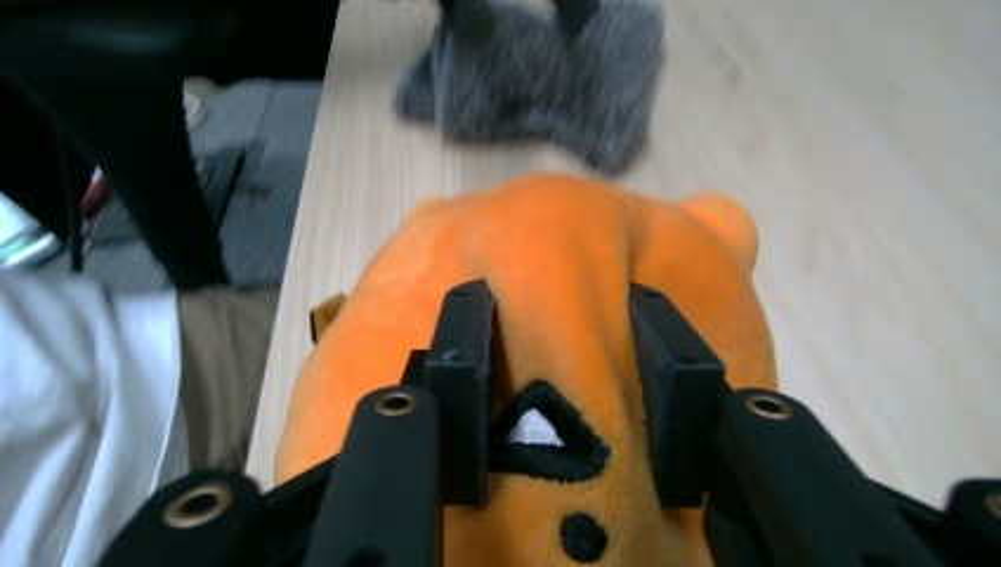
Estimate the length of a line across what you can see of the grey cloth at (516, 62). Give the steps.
Actual size ≈ 12.7 cm
Opposite edges: (434, 44), (652, 93)
Size in pixels = √((652 - 434)² + (93 - 44)²) = 223 px
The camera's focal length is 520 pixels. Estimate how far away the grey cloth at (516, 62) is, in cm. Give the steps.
Distance from the camera = focal length × actual size / size in pixels = 520 × 12.7 / 223 = 29.6 cm
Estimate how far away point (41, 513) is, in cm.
22.1
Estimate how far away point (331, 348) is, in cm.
9.7
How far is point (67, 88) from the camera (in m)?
0.324
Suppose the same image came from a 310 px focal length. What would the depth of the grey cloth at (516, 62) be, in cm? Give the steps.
Distance from the camera = focal length × actual size / size in pixels = 310 × 12.7 / 223 = 17.7 cm
